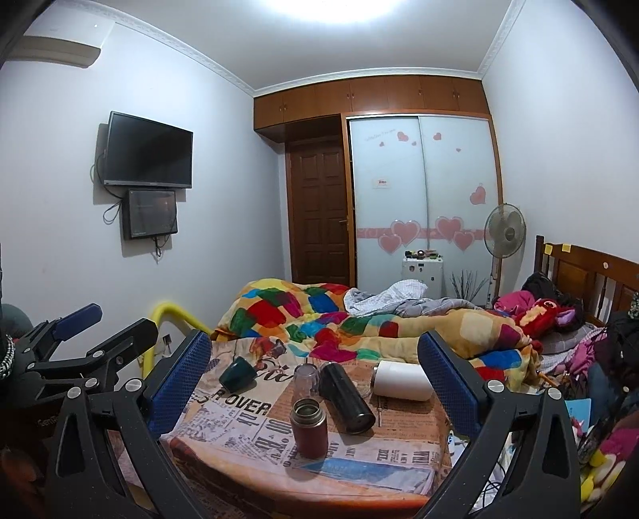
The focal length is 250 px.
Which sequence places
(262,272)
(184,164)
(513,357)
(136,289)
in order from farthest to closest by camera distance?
1. (262,272)
2. (184,164)
3. (136,289)
4. (513,357)

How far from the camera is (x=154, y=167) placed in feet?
4.089

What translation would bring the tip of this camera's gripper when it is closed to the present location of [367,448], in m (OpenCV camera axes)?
(0.105, 0.314, 0.235)

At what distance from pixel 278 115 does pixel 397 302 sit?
2386mm

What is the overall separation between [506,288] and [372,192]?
5.374ft

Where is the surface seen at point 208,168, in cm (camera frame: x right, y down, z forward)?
(-87.3, -81.6, 186.0)

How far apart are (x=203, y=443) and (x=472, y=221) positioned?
2506mm

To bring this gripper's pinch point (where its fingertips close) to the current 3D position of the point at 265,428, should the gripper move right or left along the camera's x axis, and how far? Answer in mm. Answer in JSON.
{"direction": "left", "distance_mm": 99}

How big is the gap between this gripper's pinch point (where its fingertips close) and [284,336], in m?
0.893

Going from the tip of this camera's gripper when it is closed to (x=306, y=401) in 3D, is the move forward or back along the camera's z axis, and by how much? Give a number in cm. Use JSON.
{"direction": "forward", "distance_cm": 23.9}

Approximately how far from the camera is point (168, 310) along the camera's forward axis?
1448mm

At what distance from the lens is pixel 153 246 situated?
4.506 feet

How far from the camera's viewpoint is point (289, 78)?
7.117ft

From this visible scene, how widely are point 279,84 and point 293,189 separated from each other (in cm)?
141.1

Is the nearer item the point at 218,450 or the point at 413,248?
the point at 218,450

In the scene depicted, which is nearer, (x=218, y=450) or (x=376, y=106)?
(x=218, y=450)

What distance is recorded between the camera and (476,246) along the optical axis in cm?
199.2

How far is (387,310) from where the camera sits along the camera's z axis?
107.1cm

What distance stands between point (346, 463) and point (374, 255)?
2.160m

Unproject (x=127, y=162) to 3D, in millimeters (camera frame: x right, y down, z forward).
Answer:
(-1064, -590, 1042)

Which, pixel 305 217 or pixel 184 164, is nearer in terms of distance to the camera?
pixel 184 164

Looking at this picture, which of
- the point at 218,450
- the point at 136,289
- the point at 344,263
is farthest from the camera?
the point at 344,263

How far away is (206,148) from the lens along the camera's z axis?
5.912 feet

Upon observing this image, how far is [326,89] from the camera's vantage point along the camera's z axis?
2.165m

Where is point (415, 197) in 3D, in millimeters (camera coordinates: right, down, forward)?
(992, -640, 2142)

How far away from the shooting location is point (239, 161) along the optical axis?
2.295 m

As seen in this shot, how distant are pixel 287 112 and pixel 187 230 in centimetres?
170.7
